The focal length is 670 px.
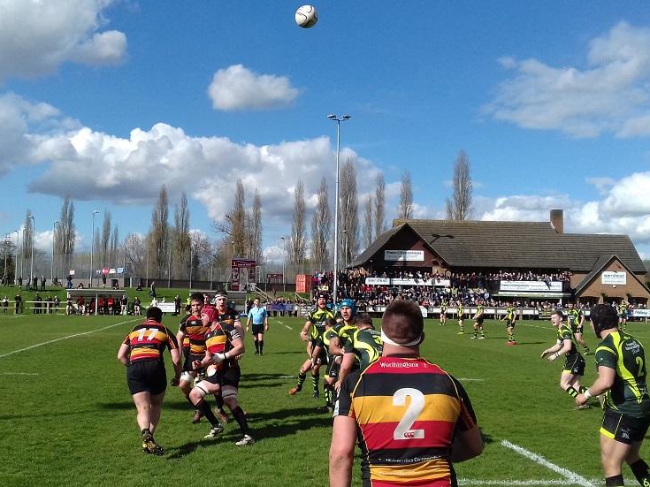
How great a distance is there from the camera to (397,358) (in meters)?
3.31

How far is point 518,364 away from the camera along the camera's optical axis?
20504mm

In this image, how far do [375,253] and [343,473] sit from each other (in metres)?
63.1

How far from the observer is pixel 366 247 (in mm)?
80075

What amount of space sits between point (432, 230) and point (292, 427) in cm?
6296

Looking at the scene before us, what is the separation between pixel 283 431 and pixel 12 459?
385cm

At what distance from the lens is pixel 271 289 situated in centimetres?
7835

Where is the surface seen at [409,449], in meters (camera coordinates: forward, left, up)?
(3.22, -0.41, -0.99)

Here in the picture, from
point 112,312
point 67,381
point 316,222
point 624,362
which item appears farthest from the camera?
point 316,222

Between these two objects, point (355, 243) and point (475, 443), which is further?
point (355, 243)

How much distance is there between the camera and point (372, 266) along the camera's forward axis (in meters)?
66.8

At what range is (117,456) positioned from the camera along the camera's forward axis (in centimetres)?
821

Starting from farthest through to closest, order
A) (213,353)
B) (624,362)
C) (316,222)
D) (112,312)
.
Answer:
1. (316,222)
2. (112,312)
3. (213,353)
4. (624,362)

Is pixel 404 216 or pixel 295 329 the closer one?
pixel 295 329

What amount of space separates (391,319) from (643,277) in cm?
7070

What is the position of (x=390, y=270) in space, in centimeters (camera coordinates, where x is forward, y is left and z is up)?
(6588, -641, -270)

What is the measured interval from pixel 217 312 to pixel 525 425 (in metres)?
5.30

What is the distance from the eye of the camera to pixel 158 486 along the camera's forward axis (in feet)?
23.0

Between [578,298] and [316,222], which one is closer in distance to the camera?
[578,298]

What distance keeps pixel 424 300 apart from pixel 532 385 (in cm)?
4216

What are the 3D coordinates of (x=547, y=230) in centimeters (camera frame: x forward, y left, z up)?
(7291, -2396, 142)

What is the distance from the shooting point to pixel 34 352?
2044cm

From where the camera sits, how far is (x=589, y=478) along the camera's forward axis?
778 centimetres
